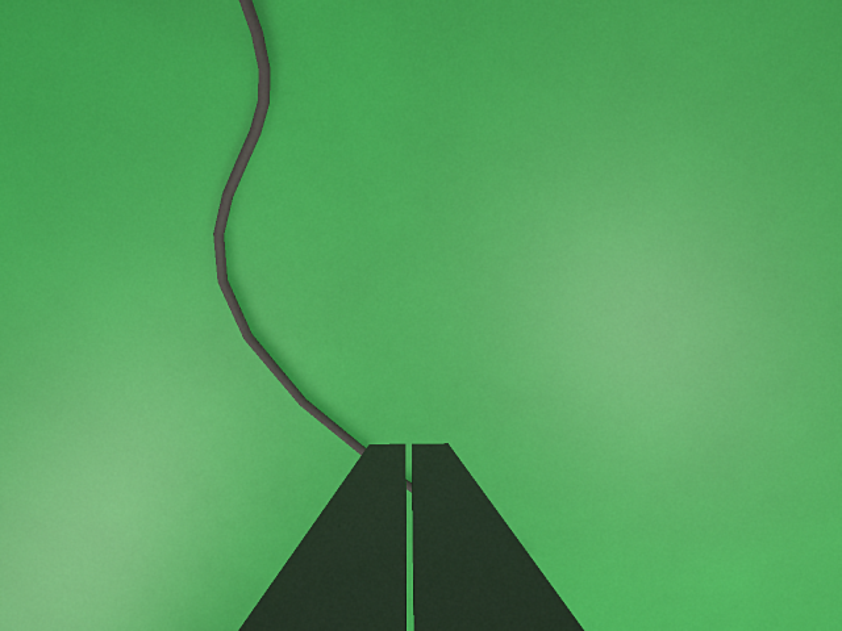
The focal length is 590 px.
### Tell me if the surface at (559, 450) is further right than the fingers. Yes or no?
Yes.

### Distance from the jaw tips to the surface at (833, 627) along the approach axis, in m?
Around 0.118 meters.

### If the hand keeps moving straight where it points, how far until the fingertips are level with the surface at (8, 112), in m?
Around 0.115 meters.

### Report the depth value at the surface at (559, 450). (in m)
Around 0.245 meters.

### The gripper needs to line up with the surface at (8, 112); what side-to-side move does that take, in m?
Left: 0.125 meters.

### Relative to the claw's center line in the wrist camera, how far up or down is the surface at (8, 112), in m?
Up: 0.051 meters.

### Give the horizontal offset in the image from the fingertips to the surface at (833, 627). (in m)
Right: 0.209 meters.

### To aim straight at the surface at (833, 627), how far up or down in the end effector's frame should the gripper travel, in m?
Down: 0.192 meters.

